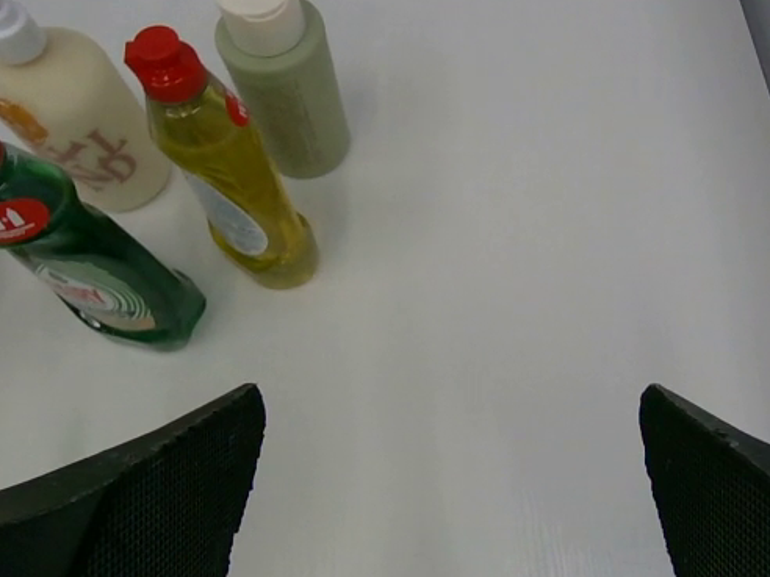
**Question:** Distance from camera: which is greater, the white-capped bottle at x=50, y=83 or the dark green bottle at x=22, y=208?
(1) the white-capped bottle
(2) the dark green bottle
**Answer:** (1) the white-capped bottle

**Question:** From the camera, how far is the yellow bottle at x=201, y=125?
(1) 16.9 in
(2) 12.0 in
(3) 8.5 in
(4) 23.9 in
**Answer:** (2) 12.0 in

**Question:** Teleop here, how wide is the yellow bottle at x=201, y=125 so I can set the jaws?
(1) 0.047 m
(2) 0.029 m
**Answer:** (1) 0.047 m

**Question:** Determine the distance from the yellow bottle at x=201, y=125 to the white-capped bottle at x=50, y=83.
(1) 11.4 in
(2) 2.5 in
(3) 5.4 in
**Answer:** (3) 5.4 in

